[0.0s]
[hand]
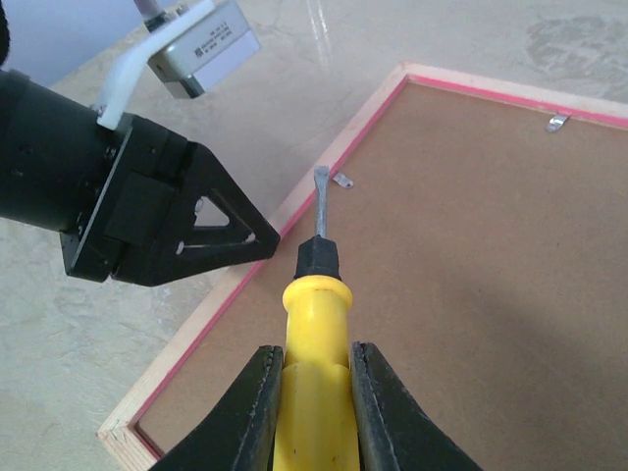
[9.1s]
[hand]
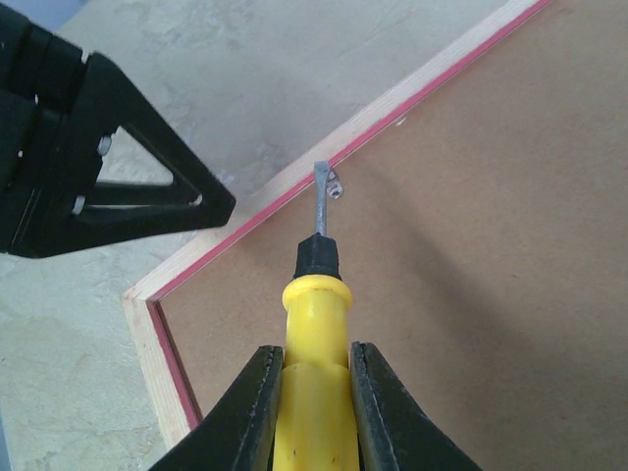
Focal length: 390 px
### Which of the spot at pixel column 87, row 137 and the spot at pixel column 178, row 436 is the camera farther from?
spot at pixel column 178, row 436

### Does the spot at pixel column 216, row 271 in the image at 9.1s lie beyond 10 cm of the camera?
Yep

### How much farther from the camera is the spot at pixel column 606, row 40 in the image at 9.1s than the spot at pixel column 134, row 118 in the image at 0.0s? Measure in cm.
4.3

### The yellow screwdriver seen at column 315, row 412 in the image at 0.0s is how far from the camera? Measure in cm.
6.9

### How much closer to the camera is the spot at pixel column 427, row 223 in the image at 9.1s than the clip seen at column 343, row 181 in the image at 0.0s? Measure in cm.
9.5

